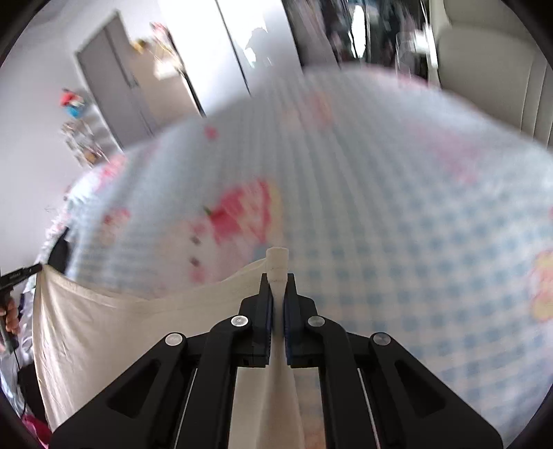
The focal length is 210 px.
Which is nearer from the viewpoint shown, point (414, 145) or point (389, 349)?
point (389, 349)

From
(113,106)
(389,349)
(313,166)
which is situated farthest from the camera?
(113,106)

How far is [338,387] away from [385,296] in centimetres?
18.2

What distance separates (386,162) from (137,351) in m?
0.478

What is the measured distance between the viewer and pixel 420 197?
0.242 m

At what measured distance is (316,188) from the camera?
319mm

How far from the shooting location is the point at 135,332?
0.240 meters

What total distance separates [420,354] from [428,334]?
2.2 cm

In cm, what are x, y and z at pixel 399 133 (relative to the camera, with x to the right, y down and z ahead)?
(22.9, -17.2, 32.4)

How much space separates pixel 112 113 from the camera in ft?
5.251

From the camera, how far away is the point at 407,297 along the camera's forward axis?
185 millimetres

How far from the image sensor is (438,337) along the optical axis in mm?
145

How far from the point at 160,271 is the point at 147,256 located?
0.190 feet

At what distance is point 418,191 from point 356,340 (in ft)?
0.855

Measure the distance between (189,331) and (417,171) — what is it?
0.388 m

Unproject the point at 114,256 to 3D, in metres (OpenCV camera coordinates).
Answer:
(-0.361, 0.069, 0.374)

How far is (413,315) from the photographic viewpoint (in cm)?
17.2

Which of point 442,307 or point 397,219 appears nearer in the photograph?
point 442,307

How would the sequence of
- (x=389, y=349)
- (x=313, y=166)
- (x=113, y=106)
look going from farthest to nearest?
1. (x=113, y=106)
2. (x=313, y=166)
3. (x=389, y=349)

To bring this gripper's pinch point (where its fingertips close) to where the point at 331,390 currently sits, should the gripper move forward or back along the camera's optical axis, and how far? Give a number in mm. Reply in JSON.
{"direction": "back", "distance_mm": 84}

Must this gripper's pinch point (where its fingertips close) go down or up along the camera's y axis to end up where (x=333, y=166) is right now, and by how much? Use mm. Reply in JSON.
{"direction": "up", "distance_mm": 134}

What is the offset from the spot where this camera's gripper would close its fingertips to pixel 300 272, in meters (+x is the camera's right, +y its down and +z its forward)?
(0.027, 0.018, 0.120)

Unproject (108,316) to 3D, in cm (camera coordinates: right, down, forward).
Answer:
(-29.1, 15.7, 26.0)

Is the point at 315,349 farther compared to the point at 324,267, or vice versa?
the point at 324,267

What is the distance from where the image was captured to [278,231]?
0.967ft

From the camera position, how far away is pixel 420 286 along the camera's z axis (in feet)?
0.607

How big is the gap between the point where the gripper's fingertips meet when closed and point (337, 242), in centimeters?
14.6
